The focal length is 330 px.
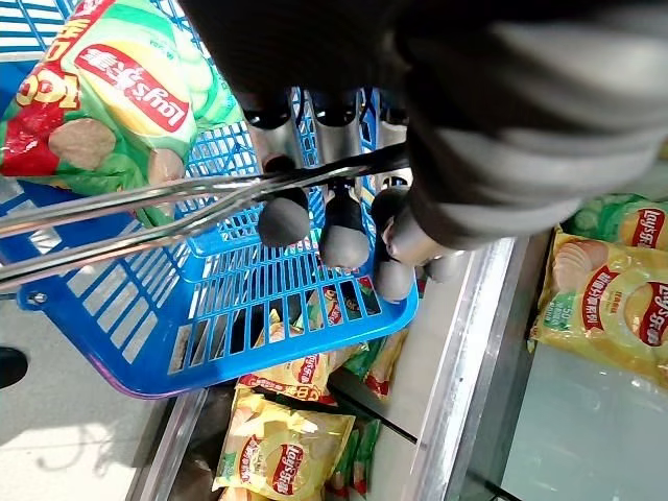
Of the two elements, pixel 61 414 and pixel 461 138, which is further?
pixel 61 414

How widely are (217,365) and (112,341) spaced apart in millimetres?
75

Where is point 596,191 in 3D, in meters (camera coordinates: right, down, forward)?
(0.047, -0.014, 0.061)

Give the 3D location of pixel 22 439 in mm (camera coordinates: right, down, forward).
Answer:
(-619, 332, 626)

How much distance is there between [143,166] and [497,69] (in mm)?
230

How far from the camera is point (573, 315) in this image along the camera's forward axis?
1.494 ft

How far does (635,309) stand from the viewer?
42.5cm

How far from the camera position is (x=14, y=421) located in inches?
24.18

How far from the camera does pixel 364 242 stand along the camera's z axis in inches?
4.58

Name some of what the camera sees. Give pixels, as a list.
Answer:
- green snack bag (114, 93)

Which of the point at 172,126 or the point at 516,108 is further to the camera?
the point at 172,126

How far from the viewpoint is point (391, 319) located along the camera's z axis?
0.264 m

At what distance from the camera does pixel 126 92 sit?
197 mm

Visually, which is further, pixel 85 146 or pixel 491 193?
pixel 85 146

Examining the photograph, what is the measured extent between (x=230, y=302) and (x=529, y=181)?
0.332 metres

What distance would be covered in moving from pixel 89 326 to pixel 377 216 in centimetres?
20.9

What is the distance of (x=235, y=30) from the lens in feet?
0.217

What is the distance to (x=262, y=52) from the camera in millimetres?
71
